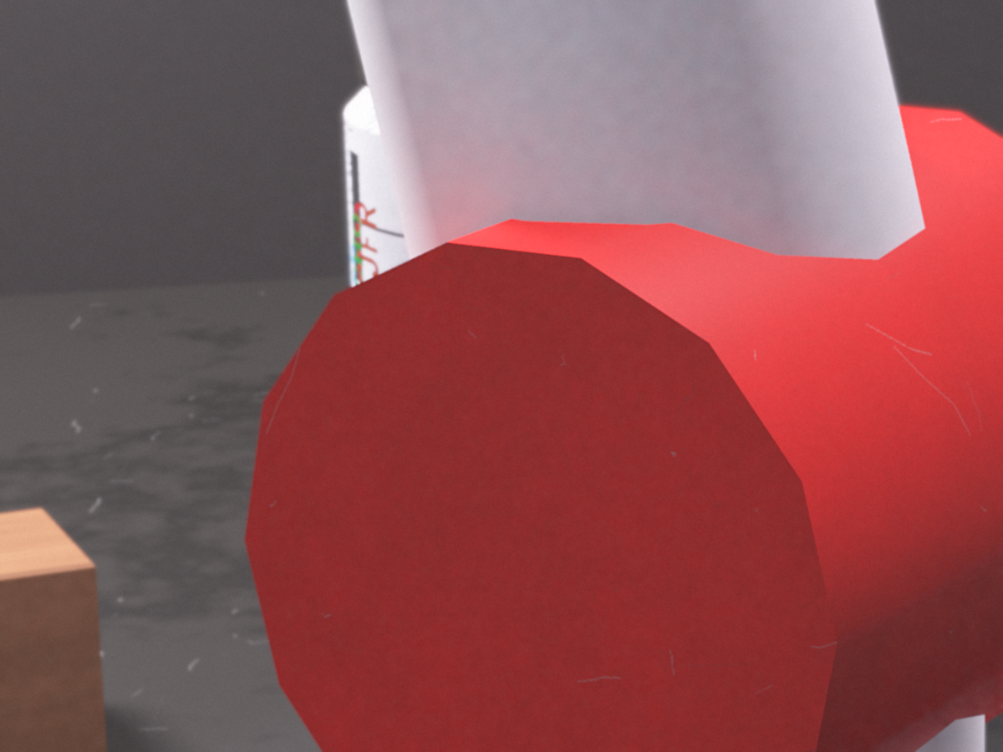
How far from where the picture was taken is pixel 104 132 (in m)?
1.261

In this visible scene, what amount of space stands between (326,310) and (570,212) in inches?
1.27

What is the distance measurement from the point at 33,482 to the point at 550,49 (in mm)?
482

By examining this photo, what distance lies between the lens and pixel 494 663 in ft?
1.643

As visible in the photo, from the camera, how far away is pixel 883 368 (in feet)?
1.615

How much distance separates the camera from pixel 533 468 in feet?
1.609

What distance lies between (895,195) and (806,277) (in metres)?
0.024

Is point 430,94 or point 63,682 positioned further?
point 63,682

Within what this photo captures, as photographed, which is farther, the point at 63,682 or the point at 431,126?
the point at 63,682

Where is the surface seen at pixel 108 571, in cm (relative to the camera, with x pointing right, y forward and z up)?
(-8.5, 89.0, -4.2)

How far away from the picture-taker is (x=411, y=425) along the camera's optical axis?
49.9 centimetres

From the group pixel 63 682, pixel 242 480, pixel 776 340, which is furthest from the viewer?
pixel 242 480

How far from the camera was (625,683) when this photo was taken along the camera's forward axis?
0.490 meters

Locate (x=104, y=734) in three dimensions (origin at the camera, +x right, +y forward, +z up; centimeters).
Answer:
(-7.5, 77.7, -6.7)

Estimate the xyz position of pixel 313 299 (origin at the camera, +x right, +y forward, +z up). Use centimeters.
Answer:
(-5.1, 111.7, 2.1)

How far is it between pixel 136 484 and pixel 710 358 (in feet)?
1.621

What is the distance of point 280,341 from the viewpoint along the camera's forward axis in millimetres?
1075

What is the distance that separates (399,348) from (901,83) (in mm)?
807

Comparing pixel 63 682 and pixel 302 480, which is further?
pixel 63 682

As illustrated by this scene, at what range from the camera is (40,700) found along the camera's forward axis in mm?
771

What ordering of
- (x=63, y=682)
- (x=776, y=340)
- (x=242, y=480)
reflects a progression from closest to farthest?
(x=776, y=340), (x=63, y=682), (x=242, y=480)

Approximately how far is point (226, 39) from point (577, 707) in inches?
30.78

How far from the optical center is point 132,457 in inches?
38.38
